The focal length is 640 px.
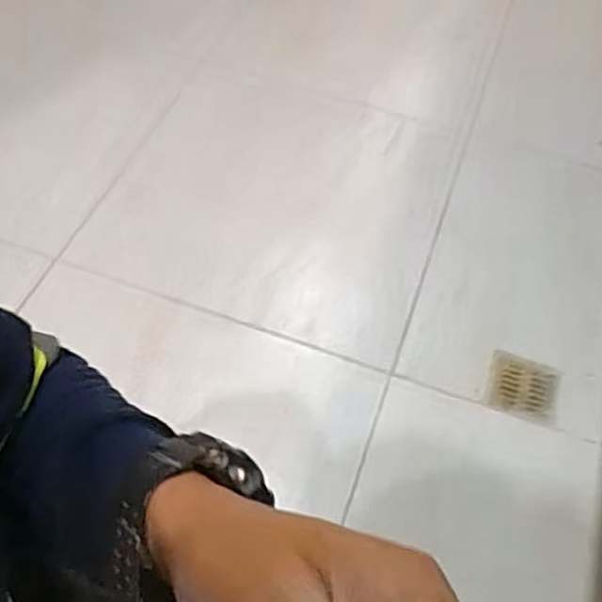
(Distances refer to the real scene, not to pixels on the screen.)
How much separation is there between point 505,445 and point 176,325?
22.20 inches

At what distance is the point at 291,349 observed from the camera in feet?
3.461

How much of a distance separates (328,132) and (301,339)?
46.5 centimetres

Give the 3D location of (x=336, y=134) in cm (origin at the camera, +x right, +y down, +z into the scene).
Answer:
(7.0, -33.3, 127.4)

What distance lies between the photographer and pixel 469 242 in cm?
119.7

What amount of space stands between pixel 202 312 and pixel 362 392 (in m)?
0.297

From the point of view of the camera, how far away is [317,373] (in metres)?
1.048

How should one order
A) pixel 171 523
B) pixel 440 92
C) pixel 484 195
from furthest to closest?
pixel 440 92, pixel 484 195, pixel 171 523

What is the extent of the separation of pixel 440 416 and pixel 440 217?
1.325ft

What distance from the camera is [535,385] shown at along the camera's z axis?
1.027 m

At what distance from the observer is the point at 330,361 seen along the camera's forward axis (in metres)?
1.038

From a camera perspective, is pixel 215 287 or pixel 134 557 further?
pixel 215 287

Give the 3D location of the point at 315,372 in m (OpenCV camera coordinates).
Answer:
(0.024, 0.118, 1.048)

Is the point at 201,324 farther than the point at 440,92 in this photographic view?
No

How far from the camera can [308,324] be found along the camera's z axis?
105.9cm

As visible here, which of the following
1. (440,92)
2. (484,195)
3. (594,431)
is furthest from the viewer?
(440,92)

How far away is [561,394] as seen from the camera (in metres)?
1.014

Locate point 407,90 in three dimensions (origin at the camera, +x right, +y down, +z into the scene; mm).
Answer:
(241, -475, 1442)

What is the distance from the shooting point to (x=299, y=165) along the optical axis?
1.291 meters

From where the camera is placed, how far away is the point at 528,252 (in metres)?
1.172

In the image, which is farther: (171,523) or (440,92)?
(440,92)

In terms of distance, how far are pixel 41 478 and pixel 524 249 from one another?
1.031 meters

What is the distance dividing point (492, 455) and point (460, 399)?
9.8 centimetres
